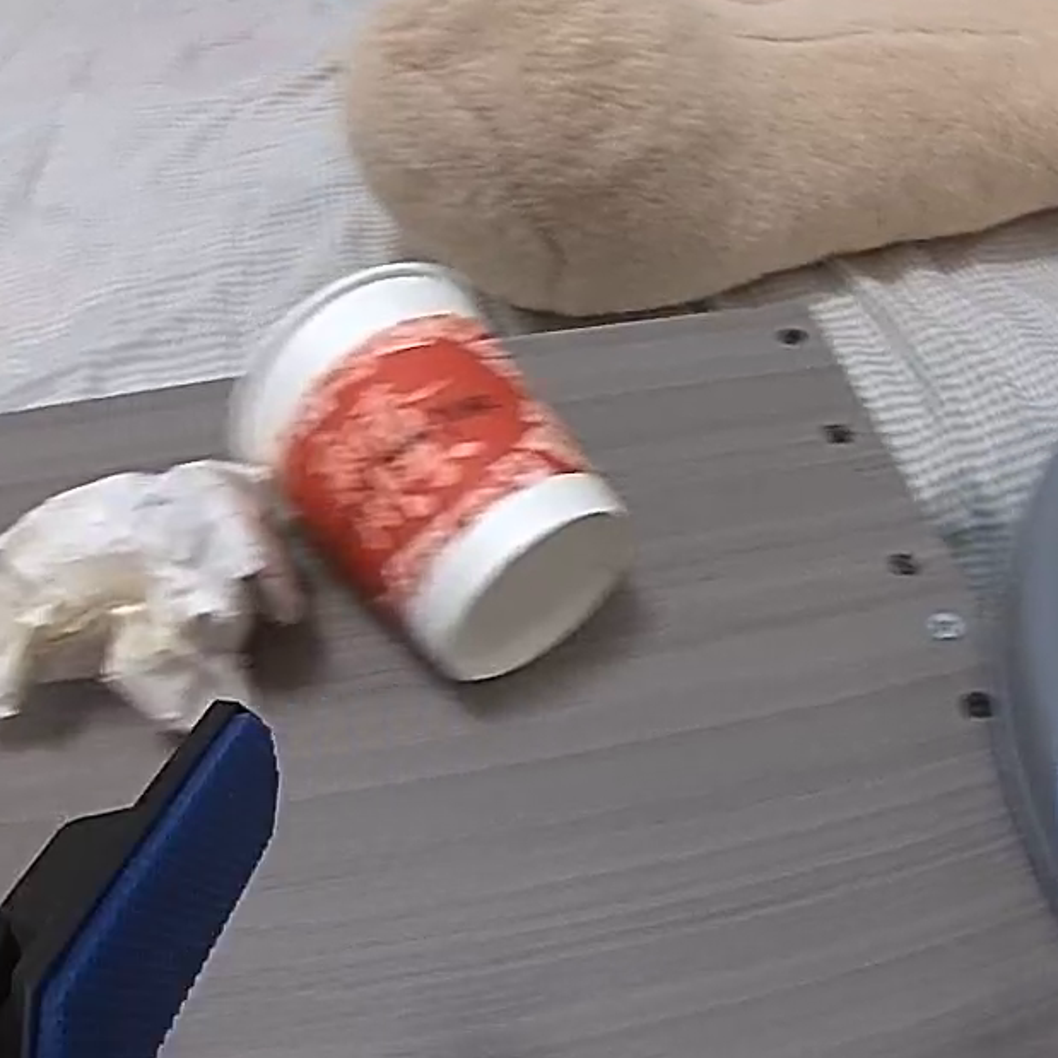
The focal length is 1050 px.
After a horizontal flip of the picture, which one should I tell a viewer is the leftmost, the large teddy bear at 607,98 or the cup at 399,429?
the large teddy bear
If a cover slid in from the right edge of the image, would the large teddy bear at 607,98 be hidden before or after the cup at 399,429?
before
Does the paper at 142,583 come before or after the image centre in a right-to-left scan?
after
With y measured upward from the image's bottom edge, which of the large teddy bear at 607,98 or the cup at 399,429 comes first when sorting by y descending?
the large teddy bear
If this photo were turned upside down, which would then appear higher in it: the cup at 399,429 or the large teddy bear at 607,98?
the cup
